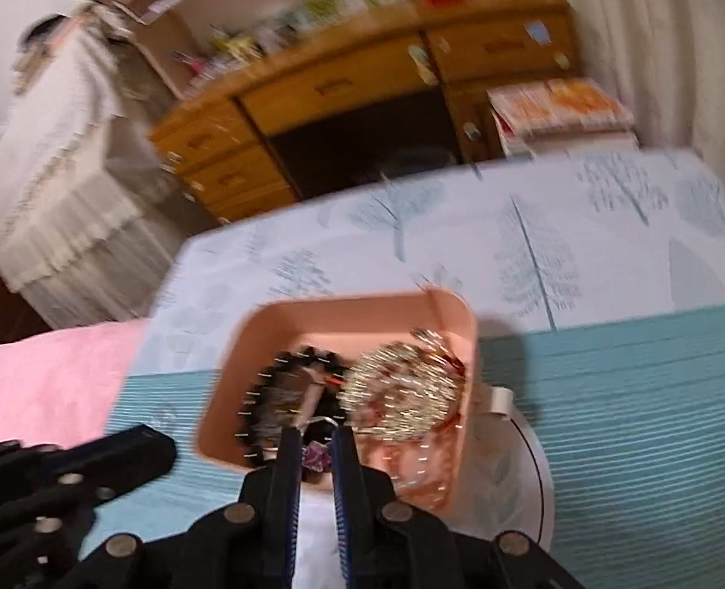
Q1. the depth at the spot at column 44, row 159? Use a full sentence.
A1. Seen from the camera, the spot at column 44, row 159 lies at a depth of 41.1 inches.

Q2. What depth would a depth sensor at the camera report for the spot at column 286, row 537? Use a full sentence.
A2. The camera sees the spot at column 286, row 537 at a depth of 2.7 inches.

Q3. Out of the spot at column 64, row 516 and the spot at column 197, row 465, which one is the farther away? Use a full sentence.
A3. Measured from the camera, the farther of the spot at column 64, row 516 and the spot at column 197, row 465 is the spot at column 197, row 465.

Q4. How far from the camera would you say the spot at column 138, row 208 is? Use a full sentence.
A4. The camera is separated from the spot at column 138, row 208 by 42.6 inches.

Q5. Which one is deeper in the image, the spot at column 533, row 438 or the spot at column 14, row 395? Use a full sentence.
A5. Of the spot at column 14, row 395 and the spot at column 533, row 438, the one sitting further away is the spot at column 14, row 395.

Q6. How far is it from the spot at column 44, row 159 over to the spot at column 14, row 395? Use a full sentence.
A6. The vector from the spot at column 44, row 159 to the spot at column 14, row 395 has a length of 35.9 inches.

